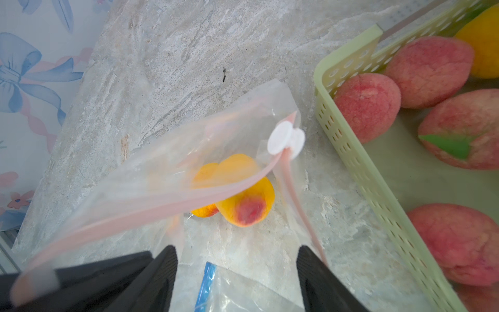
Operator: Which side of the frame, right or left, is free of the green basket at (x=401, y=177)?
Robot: left
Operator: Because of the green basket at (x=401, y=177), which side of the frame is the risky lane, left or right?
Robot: right
